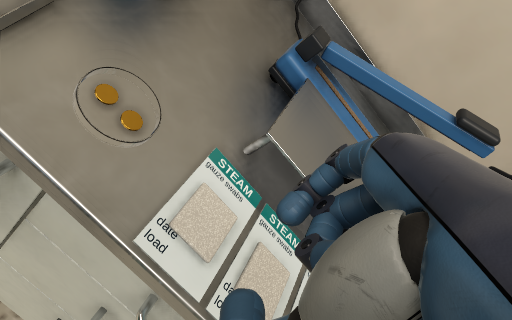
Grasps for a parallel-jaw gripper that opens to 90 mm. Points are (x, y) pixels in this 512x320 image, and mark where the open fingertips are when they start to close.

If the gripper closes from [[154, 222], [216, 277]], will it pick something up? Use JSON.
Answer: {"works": false, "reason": "slips"}

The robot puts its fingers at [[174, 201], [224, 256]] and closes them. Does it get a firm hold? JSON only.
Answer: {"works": true}

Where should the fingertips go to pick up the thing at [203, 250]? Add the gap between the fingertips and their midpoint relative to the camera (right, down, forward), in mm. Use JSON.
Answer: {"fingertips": [[182, 193], [232, 238]], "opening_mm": 78, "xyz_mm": [-54, 64, 389]}

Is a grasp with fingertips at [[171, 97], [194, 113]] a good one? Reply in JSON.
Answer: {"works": false, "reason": "misses"}

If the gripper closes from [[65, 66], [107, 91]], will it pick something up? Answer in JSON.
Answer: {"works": true}

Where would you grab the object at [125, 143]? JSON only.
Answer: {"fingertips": [[141, 125], [161, 140]]}

